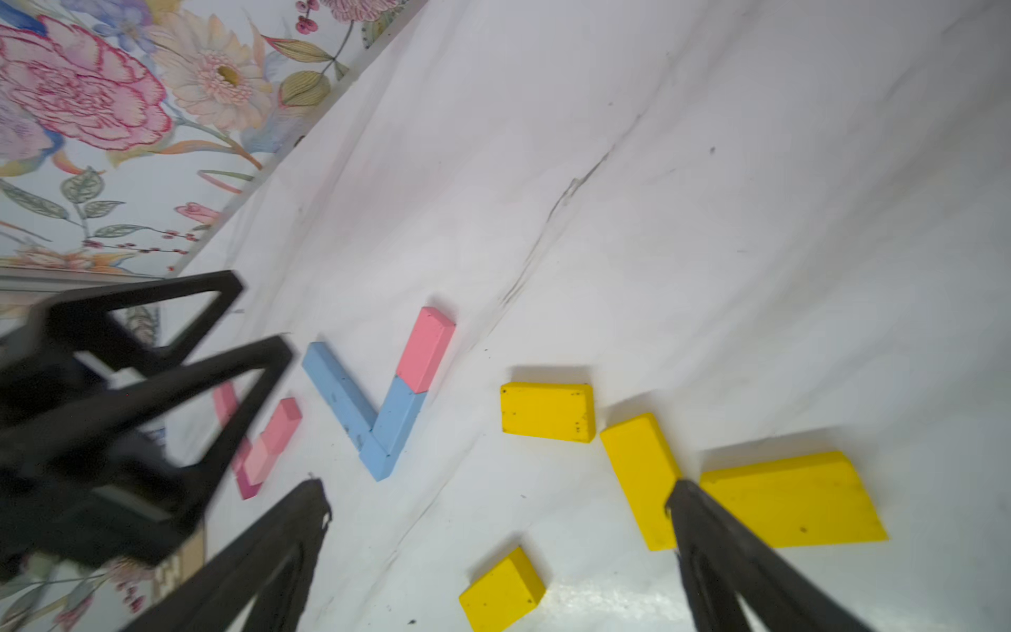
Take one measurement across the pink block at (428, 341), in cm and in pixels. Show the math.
Physical size: about 6.4 cm
Edges: (410, 388), (440, 312)
Size in pixels = sqrt((440 - 410)^2 + (388 - 312)^2) = 82 px
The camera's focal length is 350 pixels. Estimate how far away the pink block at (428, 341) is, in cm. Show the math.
Depth = focal length * physical size / size in pixels = 350 * 6.4 / 82 = 27.3 cm
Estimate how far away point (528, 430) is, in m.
0.232
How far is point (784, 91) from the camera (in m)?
0.178
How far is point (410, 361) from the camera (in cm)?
29.2
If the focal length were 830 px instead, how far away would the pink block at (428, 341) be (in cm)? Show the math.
Depth = focal length * physical size / size in pixels = 830 * 6.4 / 82 = 64.8 cm
